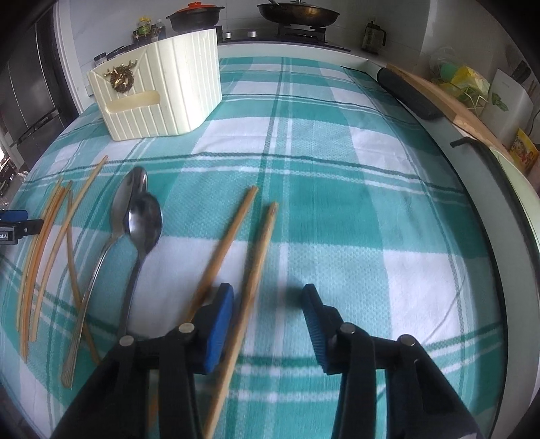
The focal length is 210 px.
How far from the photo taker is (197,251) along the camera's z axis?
141mm

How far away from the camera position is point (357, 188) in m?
0.17

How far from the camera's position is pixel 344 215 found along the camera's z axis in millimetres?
157

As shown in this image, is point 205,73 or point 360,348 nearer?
point 360,348

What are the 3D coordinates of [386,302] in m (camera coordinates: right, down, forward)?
(0.083, 0.047, 0.120)

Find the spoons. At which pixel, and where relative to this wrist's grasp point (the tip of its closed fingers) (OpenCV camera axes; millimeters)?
(145,222), offset (-90, -45, 5)

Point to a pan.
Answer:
(297, 13)

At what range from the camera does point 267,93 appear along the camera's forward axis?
285 millimetres

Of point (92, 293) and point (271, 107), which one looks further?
point (271, 107)

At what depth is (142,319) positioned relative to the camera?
11.3cm

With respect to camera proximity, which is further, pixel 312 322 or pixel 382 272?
pixel 382 272

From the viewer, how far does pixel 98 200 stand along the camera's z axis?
0.17m

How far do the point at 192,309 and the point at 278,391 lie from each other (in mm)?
73

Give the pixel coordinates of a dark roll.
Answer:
[408, 94]

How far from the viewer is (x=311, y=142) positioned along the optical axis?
0.21 metres

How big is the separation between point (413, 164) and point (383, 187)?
0.09 meters

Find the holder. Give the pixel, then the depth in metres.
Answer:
(162, 91), 0.164 metres

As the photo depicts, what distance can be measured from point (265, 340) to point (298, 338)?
0.02m

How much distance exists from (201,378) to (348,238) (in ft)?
0.45

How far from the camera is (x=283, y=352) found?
0.350 ft

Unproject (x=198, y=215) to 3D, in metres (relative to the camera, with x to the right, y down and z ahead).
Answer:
(-0.053, -0.014, 0.156)
